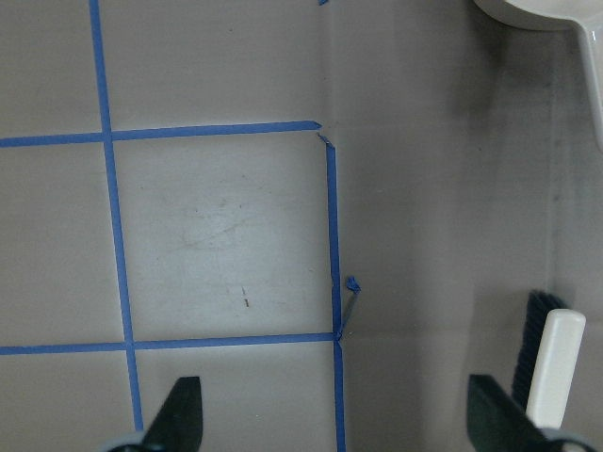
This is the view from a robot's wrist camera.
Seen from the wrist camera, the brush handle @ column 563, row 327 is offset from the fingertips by 24.9 cm to the right.
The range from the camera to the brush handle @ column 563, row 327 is 44.2 cm.
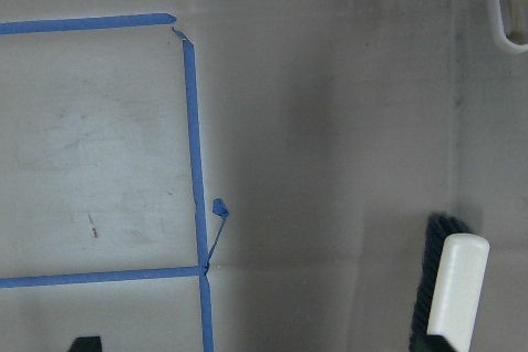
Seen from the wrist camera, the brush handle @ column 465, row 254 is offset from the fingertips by 19.3 cm to the right.
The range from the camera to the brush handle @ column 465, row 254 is 44.0 cm.
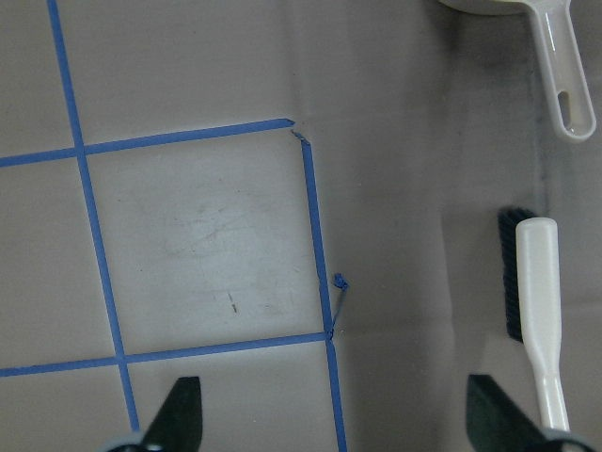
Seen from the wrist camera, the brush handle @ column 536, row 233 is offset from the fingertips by 20.9 cm to the right.
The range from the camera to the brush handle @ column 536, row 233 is 41.7 cm.
